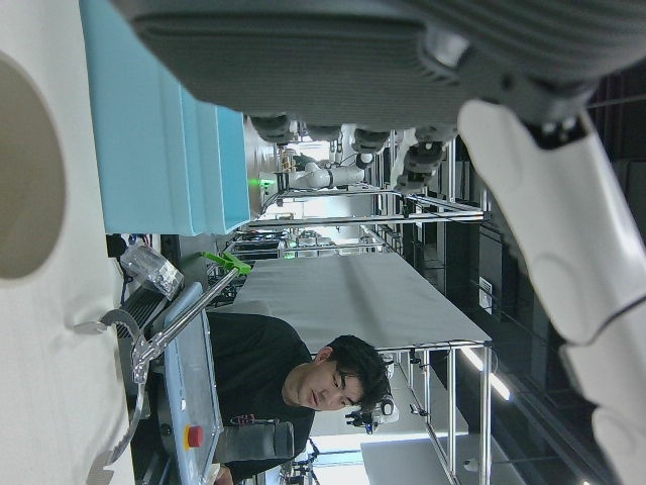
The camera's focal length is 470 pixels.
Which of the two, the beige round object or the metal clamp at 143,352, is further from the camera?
metal clamp
